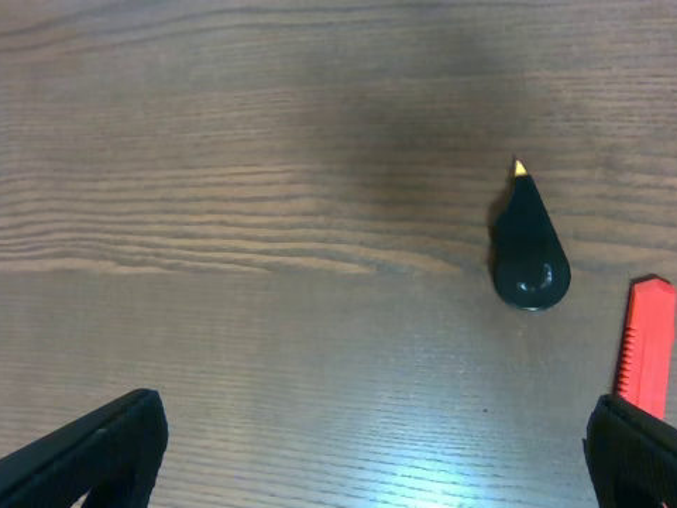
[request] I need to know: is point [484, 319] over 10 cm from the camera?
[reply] Yep.
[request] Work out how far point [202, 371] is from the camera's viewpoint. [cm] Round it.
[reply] 34
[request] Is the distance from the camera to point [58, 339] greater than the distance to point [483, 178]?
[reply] Yep.
